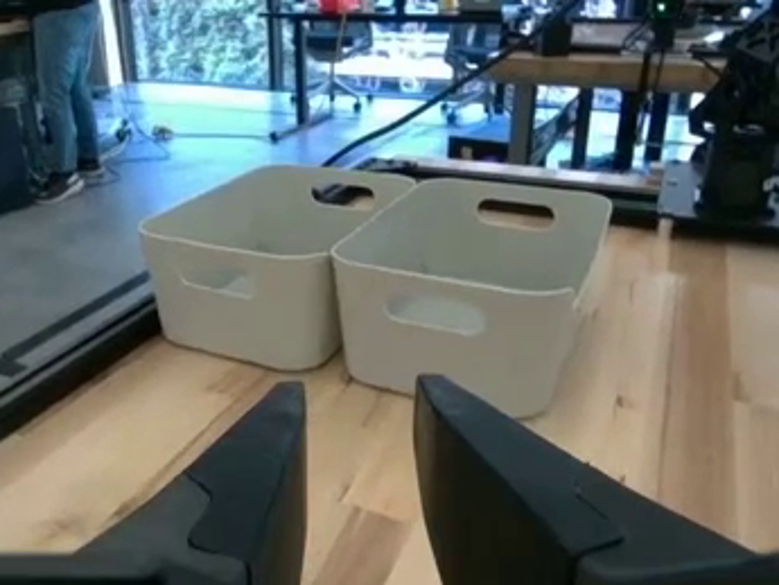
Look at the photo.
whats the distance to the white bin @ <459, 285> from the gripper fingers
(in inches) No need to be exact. 11
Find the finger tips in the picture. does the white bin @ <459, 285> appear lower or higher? higher
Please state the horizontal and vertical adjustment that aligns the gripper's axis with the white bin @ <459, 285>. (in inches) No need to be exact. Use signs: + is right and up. (3, -3)
